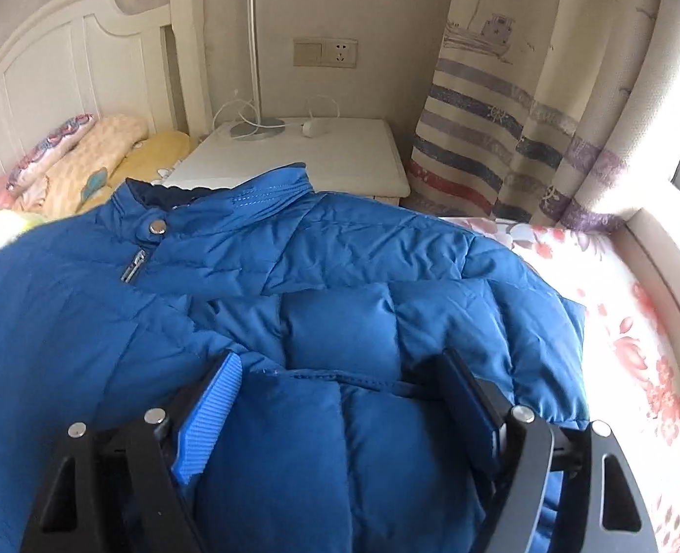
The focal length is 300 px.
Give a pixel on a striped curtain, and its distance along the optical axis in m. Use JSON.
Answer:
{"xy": [511, 117], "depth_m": 0.447}

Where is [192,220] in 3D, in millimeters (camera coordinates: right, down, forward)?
(-98, -37, 185)

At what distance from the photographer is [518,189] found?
1.348 ft

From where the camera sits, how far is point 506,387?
0.11 meters

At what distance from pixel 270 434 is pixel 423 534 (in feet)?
0.19

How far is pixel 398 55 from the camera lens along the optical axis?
677mm

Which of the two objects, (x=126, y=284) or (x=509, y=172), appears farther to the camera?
(x=509, y=172)

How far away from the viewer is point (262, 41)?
2.109 feet

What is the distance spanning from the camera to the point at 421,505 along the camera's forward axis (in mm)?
70

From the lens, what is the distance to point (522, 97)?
0.39 metres

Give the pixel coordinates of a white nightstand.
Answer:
[302, 155]

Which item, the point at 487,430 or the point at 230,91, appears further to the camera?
the point at 230,91

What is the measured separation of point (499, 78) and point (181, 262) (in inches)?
23.20

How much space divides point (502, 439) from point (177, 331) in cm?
12.5

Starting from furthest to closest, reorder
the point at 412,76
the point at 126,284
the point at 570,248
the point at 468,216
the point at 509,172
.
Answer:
1. the point at 412,76
2. the point at 468,216
3. the point at 509,172
4. the point at 570,248
5. the point at 126,284

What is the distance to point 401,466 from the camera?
8.0cm

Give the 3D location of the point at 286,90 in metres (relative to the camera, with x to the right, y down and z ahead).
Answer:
(-0.156, -0.539, 0.756)

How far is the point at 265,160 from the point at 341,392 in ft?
2.02

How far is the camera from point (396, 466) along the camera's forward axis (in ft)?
0.26
